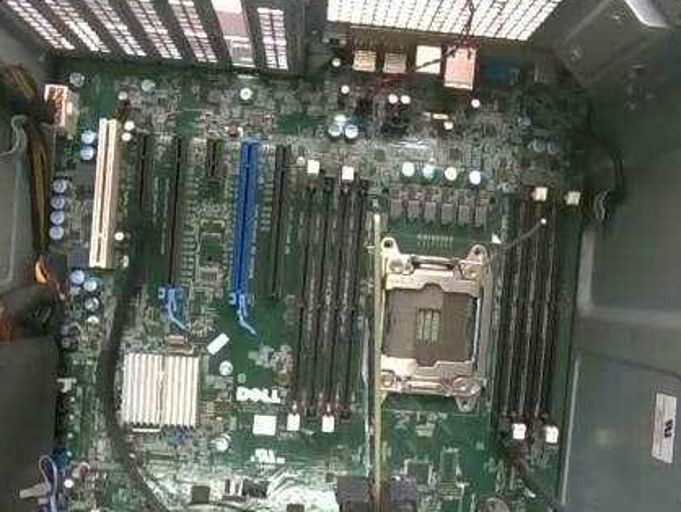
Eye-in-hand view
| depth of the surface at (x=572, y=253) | 16 inches |
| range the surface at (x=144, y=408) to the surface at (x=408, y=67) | 10 inches |
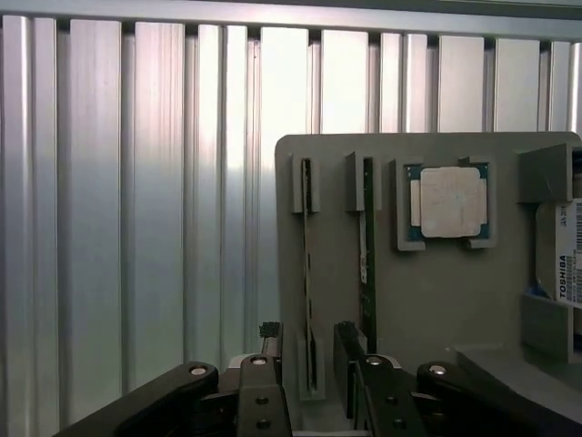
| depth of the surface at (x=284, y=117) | 9 inches |
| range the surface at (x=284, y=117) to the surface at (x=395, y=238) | 4 inches |
